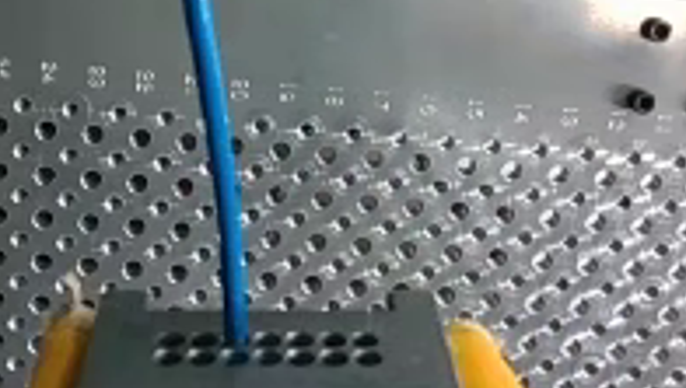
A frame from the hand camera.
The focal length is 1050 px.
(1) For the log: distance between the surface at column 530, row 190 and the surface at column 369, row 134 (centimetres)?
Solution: 7.6cm
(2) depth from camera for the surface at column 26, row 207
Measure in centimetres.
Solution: 44.5cm
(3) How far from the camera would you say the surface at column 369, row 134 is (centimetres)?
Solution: 44.9cm
